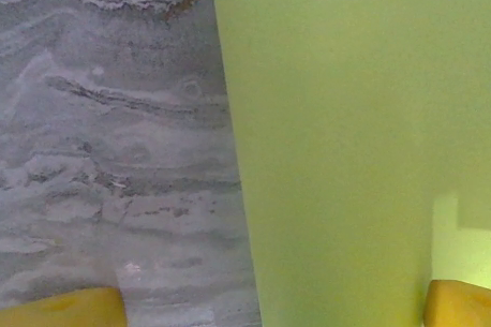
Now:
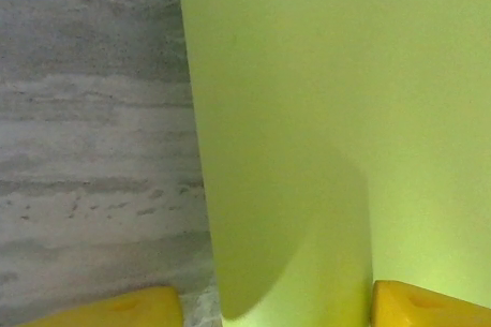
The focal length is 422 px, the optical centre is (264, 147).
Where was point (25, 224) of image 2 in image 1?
[211, 217]
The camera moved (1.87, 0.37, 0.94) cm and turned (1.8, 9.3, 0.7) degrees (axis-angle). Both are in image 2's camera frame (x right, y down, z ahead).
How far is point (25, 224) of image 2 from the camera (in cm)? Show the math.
Match in image 1: (211, 217)
Lens distortion: small
Corrected for the turn = (211, 217) rotated by (-1.8, -9.3, -0.7) degrees = (140, 234)
Parallax in x = 140 - 25 = 115 px
Pixels from centre = 140 - 264 = -124 px
Depth = (focal length × move right - pixels from centre × move ahead) / parallax = (422 × 1.87 - (-124) × 0.94) / 115 = (789.14 - (-116.56)) / 115 = 905.7 / 115 = 7.9 cm
